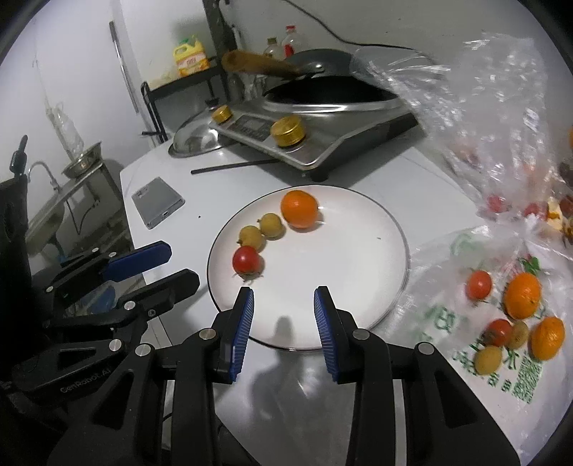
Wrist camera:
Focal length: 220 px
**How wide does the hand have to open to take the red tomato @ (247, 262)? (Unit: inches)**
around 1.0 inches

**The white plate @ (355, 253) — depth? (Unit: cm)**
around 20.2 centimetres

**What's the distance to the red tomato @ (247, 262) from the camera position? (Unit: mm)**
around 191 millimetres

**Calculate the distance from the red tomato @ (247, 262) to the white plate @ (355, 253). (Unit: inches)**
around 4.0 inches

